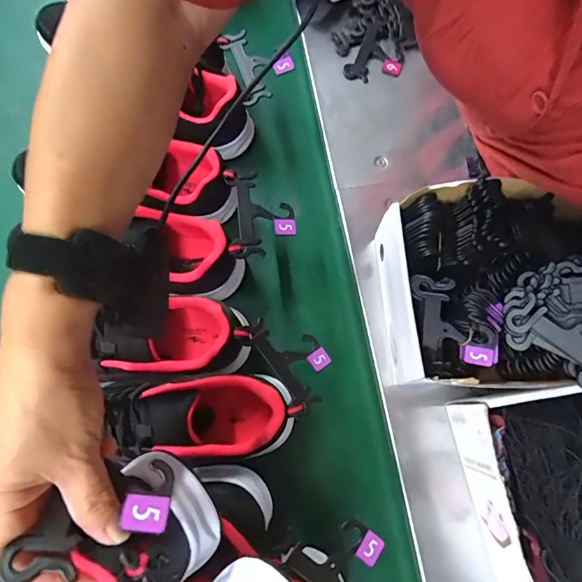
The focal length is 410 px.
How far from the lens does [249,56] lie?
483 mm

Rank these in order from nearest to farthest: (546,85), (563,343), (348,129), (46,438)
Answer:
(46,438) → (546,85) → (563,343) → (348,129)

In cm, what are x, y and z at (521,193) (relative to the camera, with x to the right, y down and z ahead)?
(24.0, -10.2, 43.6)

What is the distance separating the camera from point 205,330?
0.459m

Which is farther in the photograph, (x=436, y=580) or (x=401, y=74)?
(x=401, y=74)

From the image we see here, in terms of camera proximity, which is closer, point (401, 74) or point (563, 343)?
point (563, 343)

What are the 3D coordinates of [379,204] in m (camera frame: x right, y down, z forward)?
(0.108, -0.107, 0.512)

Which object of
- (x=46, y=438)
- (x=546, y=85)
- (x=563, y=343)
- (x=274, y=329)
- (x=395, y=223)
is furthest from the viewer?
(x=274, y=329)

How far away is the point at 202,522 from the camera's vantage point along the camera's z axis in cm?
26.6

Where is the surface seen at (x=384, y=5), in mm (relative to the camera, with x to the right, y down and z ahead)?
(129, -395, 571)

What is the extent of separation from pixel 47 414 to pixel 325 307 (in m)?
0.332

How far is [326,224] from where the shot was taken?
1.716ft

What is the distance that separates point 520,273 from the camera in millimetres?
393

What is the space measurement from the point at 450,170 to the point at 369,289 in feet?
0.620

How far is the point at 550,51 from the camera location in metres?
0.208

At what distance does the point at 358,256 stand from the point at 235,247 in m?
0.171

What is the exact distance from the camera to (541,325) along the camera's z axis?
0.353 m

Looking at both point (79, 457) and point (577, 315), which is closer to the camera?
point (79, 457)

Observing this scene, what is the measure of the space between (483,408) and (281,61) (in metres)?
0.424

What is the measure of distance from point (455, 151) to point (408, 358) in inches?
11.84

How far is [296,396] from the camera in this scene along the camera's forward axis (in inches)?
15.55

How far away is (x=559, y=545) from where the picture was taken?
35.1 cm

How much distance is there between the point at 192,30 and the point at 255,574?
32.9 centimetres
